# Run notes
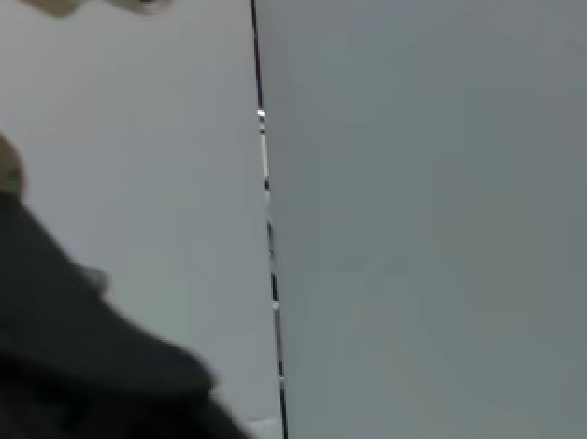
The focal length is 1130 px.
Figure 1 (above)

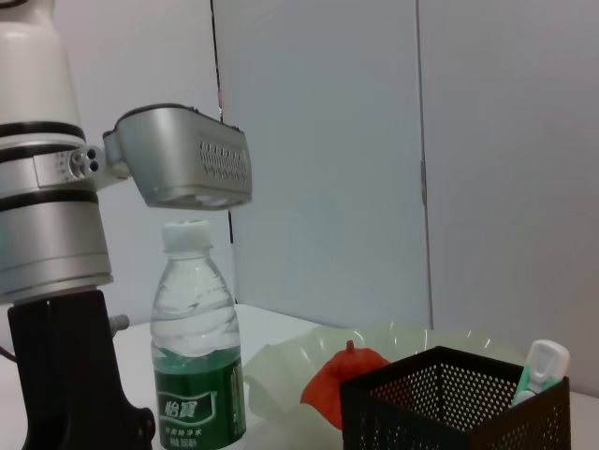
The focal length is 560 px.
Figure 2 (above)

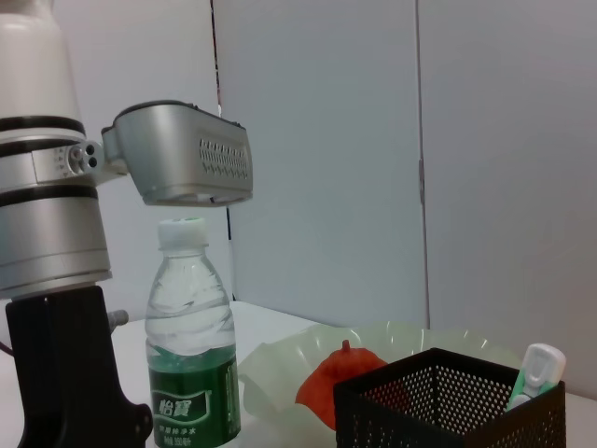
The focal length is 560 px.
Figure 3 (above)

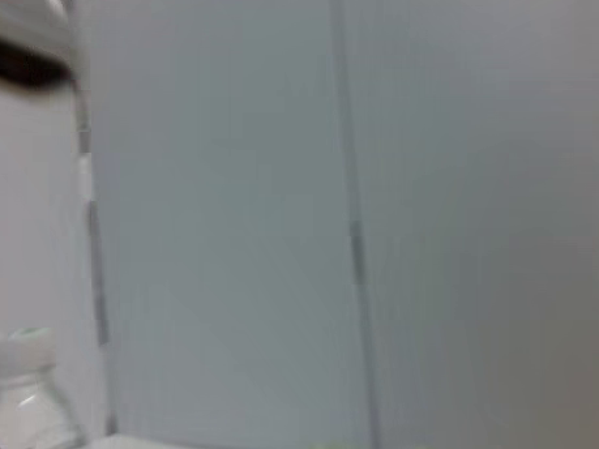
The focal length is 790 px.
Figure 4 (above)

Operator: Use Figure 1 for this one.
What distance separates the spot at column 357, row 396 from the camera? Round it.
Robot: The depth is 88 centimetres.
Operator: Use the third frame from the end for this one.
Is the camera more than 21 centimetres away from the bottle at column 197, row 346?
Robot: Yes
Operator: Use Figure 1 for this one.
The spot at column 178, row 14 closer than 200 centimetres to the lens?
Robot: Yes
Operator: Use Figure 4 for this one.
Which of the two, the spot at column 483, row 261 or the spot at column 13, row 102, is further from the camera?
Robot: The spot at column 13, row 102 is farther.
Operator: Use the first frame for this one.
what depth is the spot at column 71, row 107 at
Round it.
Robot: I'd say 92 centimetres.
